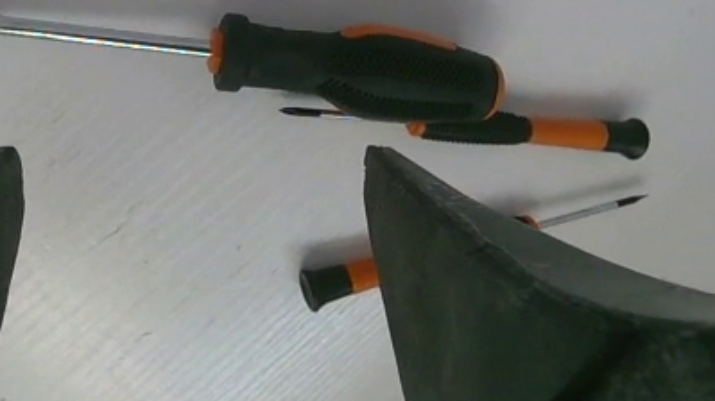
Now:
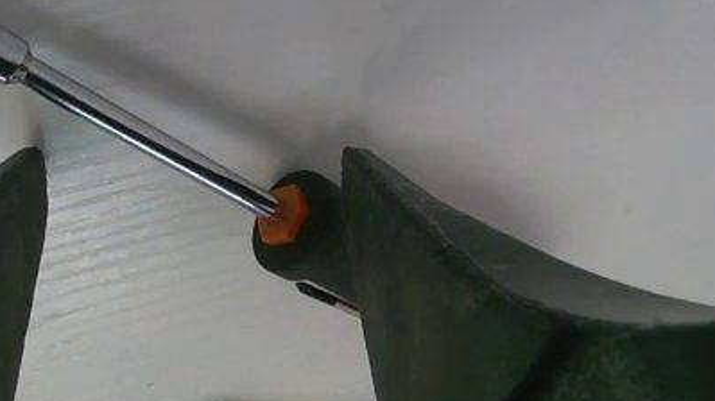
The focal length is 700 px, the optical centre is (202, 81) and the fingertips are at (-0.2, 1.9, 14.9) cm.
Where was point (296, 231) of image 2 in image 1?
[221, 52]
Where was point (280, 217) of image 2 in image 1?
[214, 51]
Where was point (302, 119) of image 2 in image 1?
out of view
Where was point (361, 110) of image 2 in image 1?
out of view
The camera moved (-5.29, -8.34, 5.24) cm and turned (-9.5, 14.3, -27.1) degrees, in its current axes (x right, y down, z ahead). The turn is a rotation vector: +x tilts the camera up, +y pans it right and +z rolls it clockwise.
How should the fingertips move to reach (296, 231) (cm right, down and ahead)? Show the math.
Match in image 1: (221, 52)
Lens distortion: small
With the camera's turn undone = (221, 52) rotated by (9.5, -14.3, 27.1) degrees = (88, -94)
Shift in y = -94 - 231 = -325 px
Pixels from centre = -94 - 81 = -175 px
Depth = (focal length * move down - pixels from centre * move ahead) / shift = (700 * (-8.34) - (-175) * 5.24) / (-325) = (-5838 - (-917)) / (-325) = -4921 / (-325) = 15.1 cm
Right of the camera = (x - centre x) * depth / focal length = (296 - 202) * 15.1 / 700 = 2.0 cm
Down from the camera = (y - centre y) * depth / focal length = (231 - 81) * 15.1 / 700 = 3.2 cm
From the fingertips = (right, down, depth) - fingertips = (2.0, 3.2, 15.1) - (-0.2, 1.9, 14.9) = (2.2, 1.3, 0.2) cm
Is that point where the fingertips would close? maybe
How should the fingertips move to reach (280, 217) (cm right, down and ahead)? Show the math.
Match in image 1: (214, 51)
Lens distortion: small
With the camera's turn undone = (214, 51) rotated by (9.5, -14.3, 27.1) degrees = (82, -98)
Shift in y = -98 - 217 = -315 px
Pixels from centre = -98 - 81 = -179 px
Depth = (focal length * move down - pixels from centre * move ahead) / shift = (700 * (-8.34) - (-179) * 5.24) / (-315) = (-5838 - (-937.96)) / (-315) = -4900.04 / (-315) = 15.6 cm
Right of the camera = (x - centre x) * depth / focal length = (280 - 202) * 15.6 / 700 = 1.7 cm
Down from the camera = (y - centre y) * depth / focal length = (217 - 81) * 15.6 / 700 = 3.0 cm
From the fingertips = (right, down, depth) - fingertips = (1.7, 3.0, 15.6) - (-0.2, 1.9, 14.9) = (1.9, 1.1, 0.7) cm
Is that point where the fingertips would close? maybe
